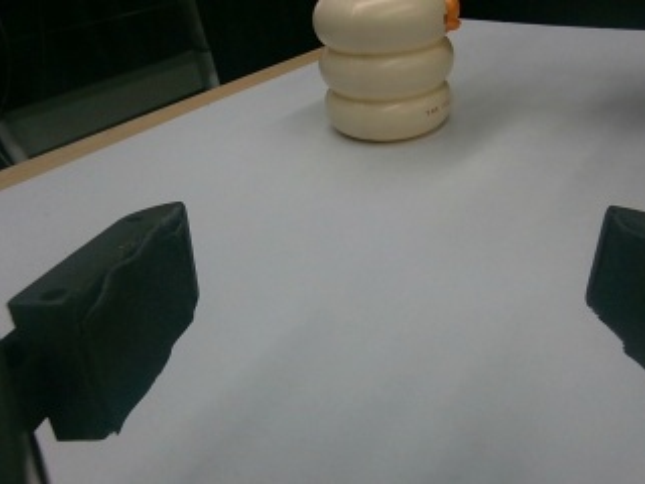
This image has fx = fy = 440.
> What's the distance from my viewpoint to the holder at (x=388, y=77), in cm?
About 30.1 centimeters
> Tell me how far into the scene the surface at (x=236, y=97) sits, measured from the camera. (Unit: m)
About 0.471 meters
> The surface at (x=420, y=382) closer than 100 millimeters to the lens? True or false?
False
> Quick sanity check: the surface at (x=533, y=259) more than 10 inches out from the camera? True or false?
False
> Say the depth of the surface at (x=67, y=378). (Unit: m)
About 0.068 meters
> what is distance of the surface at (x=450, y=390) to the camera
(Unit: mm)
About 163 millimeters
